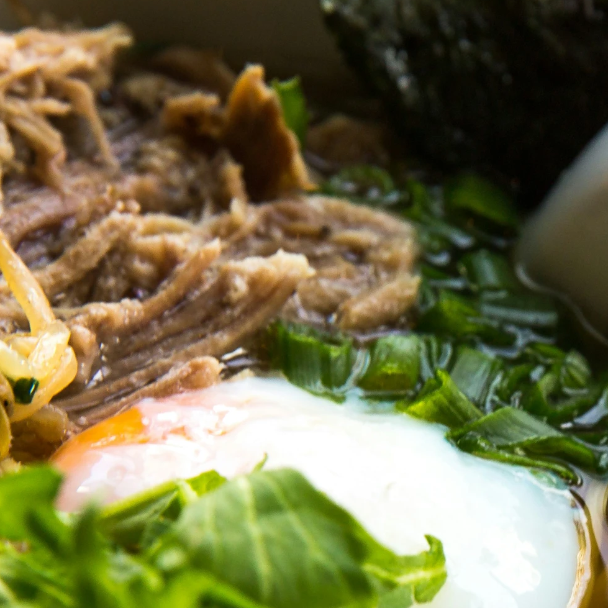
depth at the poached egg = 20 cm
